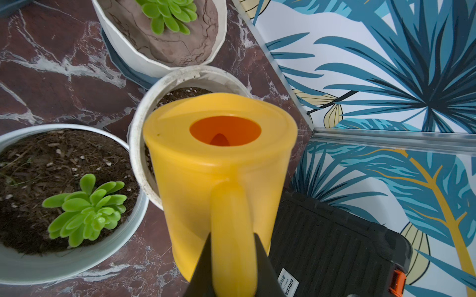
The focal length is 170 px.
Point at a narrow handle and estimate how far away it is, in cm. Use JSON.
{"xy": [233, 251], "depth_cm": 5.7}
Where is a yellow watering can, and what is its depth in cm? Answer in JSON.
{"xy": [223, 198], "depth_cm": 6.9}
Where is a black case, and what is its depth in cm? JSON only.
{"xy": [342, 255], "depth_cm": 32.1}
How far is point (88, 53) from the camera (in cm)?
23.1
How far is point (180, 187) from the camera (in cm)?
8.1
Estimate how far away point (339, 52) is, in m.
0.36
